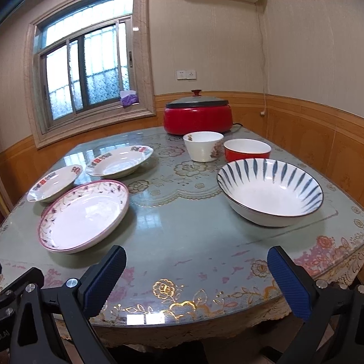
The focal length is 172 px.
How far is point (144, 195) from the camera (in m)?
0.35
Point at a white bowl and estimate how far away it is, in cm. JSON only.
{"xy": [203, 146], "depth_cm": 42.7}
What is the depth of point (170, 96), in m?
1.37
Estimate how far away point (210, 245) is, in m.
0.23
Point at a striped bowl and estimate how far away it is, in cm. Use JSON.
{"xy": [270, 192], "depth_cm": 30.9}
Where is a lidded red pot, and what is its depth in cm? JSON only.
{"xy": [197, 116], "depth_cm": 63.6}
